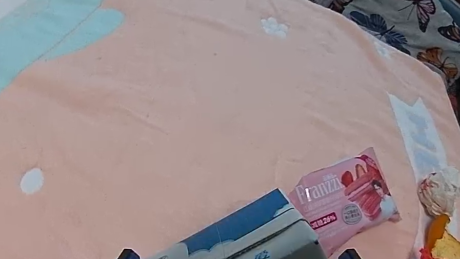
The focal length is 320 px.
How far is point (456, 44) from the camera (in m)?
0.955
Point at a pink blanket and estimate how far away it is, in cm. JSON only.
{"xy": [119, 96], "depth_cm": 26.3}
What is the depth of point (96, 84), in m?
0.263
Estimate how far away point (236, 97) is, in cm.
30.2
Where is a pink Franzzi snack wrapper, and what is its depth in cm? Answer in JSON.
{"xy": [344, 198], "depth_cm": 23.8}
